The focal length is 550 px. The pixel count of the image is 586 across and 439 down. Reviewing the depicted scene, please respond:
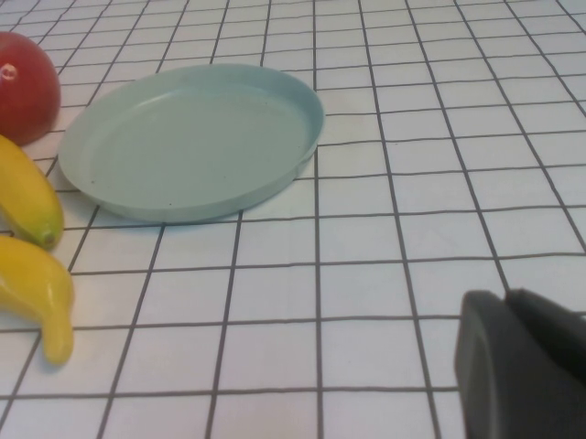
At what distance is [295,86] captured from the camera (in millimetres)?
416

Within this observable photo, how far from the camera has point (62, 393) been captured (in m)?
0.258

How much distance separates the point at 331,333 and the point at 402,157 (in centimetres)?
14.8

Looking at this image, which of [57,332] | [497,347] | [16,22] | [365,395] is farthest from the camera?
[16,22]

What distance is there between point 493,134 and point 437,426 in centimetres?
21.9

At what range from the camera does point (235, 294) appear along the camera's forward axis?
0.291 meters

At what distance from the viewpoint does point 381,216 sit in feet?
1.066

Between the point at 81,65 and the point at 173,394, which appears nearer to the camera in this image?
the point at 173,394

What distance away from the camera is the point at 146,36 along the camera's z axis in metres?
0.552

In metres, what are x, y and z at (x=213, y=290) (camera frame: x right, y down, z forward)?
(-0.041, 0.031, 0.295)

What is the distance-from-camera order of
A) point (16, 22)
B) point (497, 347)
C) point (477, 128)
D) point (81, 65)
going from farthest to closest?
point (16, 22)
point (81, 65)
point (477, 128)
point (497, 347)

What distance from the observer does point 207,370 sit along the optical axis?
259 mm

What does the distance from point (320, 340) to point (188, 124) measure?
8.58 inches

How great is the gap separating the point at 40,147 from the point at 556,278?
358mm

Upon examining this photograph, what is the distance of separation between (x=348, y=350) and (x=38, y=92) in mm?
299

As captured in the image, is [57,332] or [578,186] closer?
[57,332]

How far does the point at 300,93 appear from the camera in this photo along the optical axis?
410mm

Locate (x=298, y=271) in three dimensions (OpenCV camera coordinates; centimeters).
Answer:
(0.4, 2.2, 29.9)

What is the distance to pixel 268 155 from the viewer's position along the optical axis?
37.4 centimetres

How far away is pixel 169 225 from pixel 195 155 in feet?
0.222

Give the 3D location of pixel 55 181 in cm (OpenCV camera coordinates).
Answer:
(-16.1, -3.4, 38.2)

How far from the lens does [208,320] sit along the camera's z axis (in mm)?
281

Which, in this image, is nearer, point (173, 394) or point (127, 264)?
point (173, 394)
